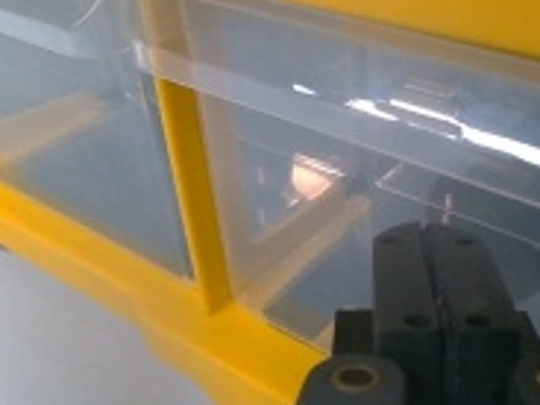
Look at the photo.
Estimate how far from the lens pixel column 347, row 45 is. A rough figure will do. Roughly 0.09 m
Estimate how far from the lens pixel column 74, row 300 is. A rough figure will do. Roughly 0.21 m
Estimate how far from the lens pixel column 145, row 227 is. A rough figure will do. Roughly 0.18 m
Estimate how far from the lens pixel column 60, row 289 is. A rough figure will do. Roughly 0.22 m
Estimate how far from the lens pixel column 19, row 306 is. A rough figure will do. Roughly 0.21 m
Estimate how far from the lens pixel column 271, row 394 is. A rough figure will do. Roughly 0.14 m
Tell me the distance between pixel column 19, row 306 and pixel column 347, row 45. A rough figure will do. Roughly 0.16 m
